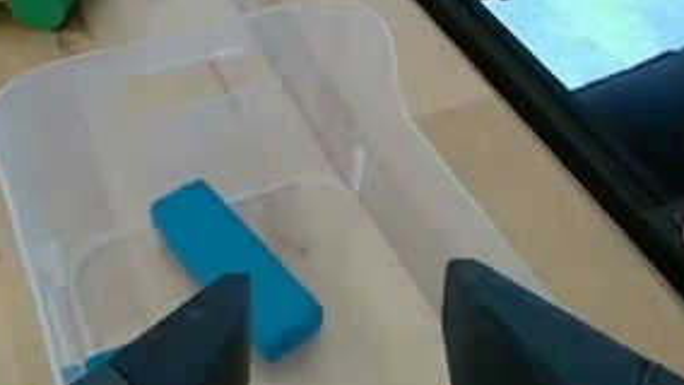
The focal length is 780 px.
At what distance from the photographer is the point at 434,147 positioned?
35.1 centimetres

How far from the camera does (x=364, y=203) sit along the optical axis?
1.065ft

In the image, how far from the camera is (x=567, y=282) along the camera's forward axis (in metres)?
0.306

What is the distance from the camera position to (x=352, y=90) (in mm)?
370

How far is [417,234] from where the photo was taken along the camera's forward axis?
1.034 ft

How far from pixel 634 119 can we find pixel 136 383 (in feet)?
1.817

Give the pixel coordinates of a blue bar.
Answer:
[237,261]

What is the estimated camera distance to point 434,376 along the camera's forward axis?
275 mm

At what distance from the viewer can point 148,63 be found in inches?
14.54

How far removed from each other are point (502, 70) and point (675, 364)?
156 mm

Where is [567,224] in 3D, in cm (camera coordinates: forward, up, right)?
(32.6, -1.3, 8.9)

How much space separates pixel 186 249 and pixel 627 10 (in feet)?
5.372

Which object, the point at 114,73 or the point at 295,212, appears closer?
the point at 295,212

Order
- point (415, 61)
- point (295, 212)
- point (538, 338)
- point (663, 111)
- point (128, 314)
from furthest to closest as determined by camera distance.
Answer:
point (663, 111) → point (415, 61) → point (295, 212) → point (128, 314) → point (538, 338)

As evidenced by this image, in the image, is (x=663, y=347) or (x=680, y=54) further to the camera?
(x=680, y=54)

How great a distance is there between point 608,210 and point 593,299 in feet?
0.161

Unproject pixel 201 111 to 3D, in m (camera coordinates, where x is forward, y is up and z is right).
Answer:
(0.354, 0.037, -0.066)

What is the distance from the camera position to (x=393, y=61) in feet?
1.269
